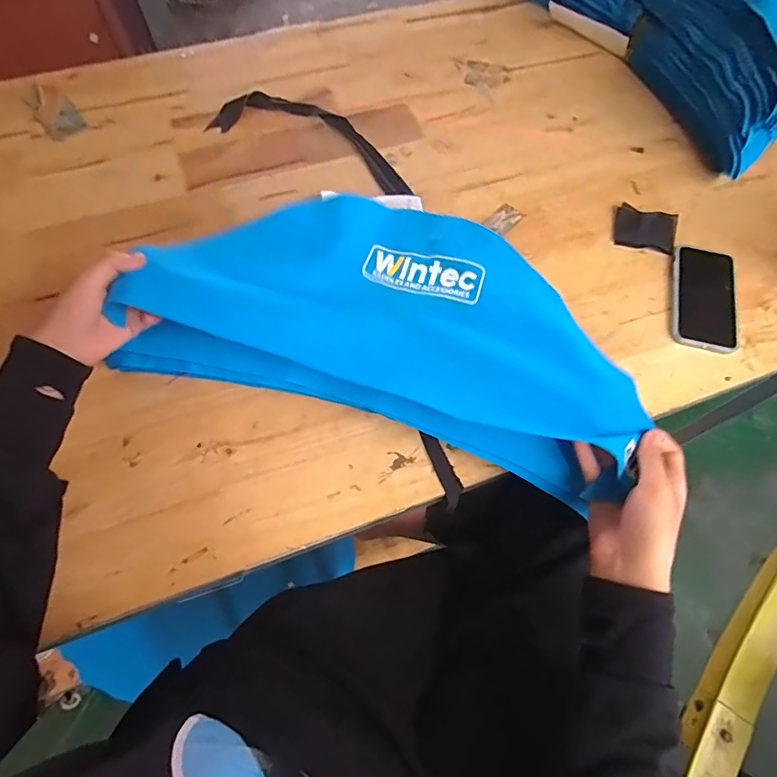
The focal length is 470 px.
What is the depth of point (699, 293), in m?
0.57
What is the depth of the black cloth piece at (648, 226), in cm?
62.0
